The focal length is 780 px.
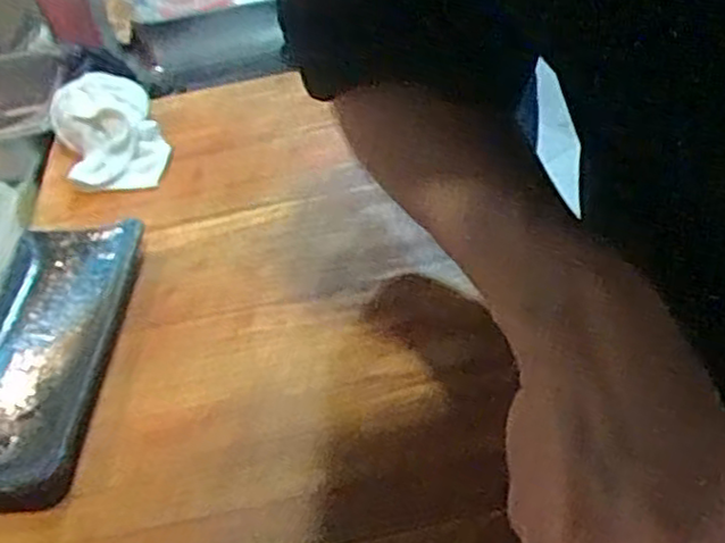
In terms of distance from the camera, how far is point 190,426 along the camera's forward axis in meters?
0.412

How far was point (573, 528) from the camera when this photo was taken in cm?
23.7

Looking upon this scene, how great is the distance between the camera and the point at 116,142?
58.8cm

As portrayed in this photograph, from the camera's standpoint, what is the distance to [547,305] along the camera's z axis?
0.949ft

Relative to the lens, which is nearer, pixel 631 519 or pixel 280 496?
pixel 631 519

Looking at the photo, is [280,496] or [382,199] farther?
[382,199]

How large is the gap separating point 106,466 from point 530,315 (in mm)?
234

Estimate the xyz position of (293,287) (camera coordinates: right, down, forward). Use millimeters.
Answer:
(-44, 10, 493)

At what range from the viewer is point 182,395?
428 mm

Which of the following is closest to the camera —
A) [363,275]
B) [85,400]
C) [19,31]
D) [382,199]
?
[85,400]

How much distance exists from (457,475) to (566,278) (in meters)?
0.127

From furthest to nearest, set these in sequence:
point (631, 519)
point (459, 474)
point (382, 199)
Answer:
1. point (382, 199)
2. point (459, 474)
3. point (631, 519)

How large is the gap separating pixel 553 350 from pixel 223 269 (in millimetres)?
288

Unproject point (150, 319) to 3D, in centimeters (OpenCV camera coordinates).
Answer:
(-13.0, 3.0, 47.7)

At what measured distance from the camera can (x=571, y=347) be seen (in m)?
0.272

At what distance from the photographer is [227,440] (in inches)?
15.81

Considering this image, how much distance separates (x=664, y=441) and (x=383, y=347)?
0.208 metres

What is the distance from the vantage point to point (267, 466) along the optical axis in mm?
384

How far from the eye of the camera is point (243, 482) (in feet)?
1.244

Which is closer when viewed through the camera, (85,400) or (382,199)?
(85,400)

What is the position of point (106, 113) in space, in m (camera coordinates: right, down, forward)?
(-0.196, -0.122, 0.595)

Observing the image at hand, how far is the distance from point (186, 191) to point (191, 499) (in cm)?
26.9

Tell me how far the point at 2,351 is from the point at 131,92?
0.263m
